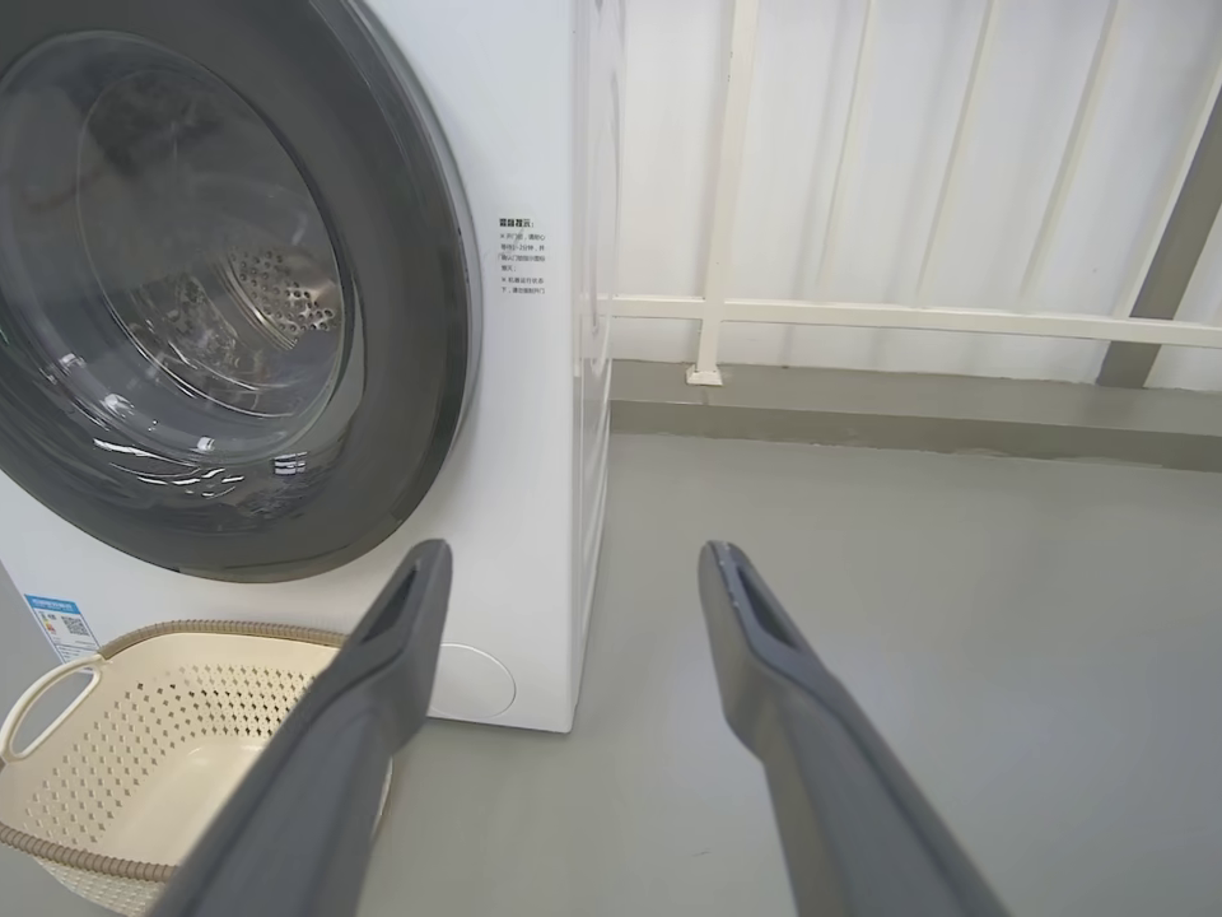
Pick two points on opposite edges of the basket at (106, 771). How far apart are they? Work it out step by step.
Actual size: about 22.0 cm
Edge pixels: (40, 862), (217, 622)
Size in pixels = sqrt((217 - 40)^2 + (862 - 622)^2) = 298 px
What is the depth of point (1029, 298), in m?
1.127
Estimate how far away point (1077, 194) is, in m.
1.061
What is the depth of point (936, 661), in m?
0.689
